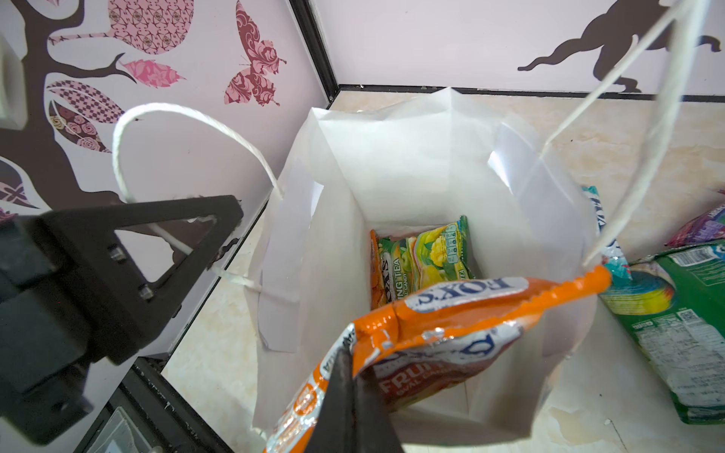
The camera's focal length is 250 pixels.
Prompt: distance from camera to the yellow-green snack at (428, 255)?
(A) 0.30 m
(B) 0.09 m
(C) 0.16 m
Response: A

Prompt: If I'm looking through this camera, how far away is the surface at (325, 428)?
(A) 0.03 m
(B) 0.06 m
(C) 0.12 m
(D) 0.01 m
Response: B

Prompt: Camera-to-surface at (119, 353) range?
(A) 0.12 m
(B) 0.40 m
(C) 0.27 m
(D) 0.18 m
Response: A

Prompt: Please determine whether the surface at (458, 87) is closer to the camera than the surface at (401, 341).
(A) No
(B) Yes
Response: A

Prompt: Depth check: which is nearer the camera, the surface at (545, 181) or the surface at (632, 430)?
(A) the surface at (632, 430)
(B) the surface at (545, 181)
Response: B

Prompt: Need depth of the surface at (548, 180) from the camera.
(A) 0.09 m
(B) 0.14 m
Response: B

